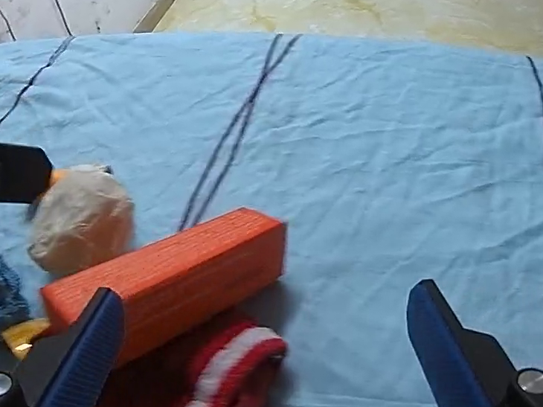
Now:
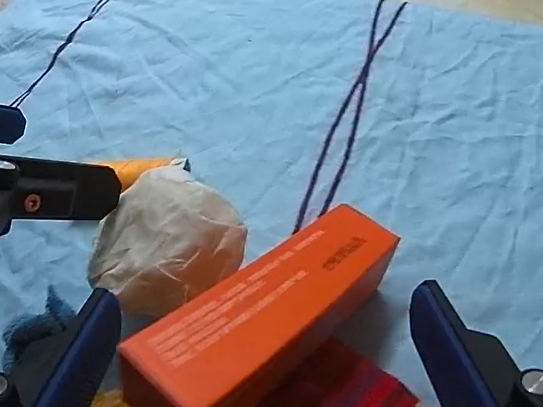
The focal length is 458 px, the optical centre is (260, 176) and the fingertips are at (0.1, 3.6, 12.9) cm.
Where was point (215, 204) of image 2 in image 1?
[110, 185]
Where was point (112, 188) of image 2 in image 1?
[38, 174]
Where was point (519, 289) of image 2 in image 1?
[364, 250]
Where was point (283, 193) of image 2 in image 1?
[180, 188]
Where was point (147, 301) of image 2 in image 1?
[66, 259]
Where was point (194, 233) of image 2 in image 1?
[94, 204]
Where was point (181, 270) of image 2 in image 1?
[85, 231]
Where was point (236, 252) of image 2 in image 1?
[125, 218]
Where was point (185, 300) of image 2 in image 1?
[92, 257]
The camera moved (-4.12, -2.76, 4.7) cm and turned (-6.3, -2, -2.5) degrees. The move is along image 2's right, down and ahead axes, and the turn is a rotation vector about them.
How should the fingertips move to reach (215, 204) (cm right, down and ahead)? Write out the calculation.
Same point in image 1: (110, 185)
Lens distortion: small
Without the rotation = (110, 185) rotated by (6.3, 2, 2.5) degrees = (128, 129)
Shift in x = 128 - 215 = -87 px
Pixels from centre = 128 - 260 = -132 px
Depth = (focal length · move right - pixels from centre · move ahead) / shift = (458 · (-4.12) - (-132) · 4.7) / (-87) = (-1886.96 - (-620.4)) / (-87) = -1266.56 / (-87) = 14.6 cm
Right of the camera = (x - centre x) · depth / focal length = (215 - 260) · 14.6 / 458 = -1.4 cm
Down from the camera = (y - centre y) · depth / focal length = (204 - 176) · 14.6 / 458 = 0.9 cm
From the fingertips = (right, down, depth) - fingertips = (-1.4, 0.9, 14.6) - (0.1, 3.6, 12.9) = (-1.5, -2.7, 1.7) cm
If I closed now, would that point be between the fingertips? no
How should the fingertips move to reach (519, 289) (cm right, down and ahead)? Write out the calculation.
Same point in image 1: (364, 250)
Lens distortion: too large to triangulate
Depth ≈ 13.8 cm
Right of the camera ≈ 9.1 cm
Down from the camera ≈ 4.0 cm
From the fingertips = (right, down, depth) - fingertips = (9.1, 4.0, 13.8) - (0.1, 3.6, 12.9) = (9.0, 0.4, 0.9) cm
If I closed now, would that point be between the fingertips? no
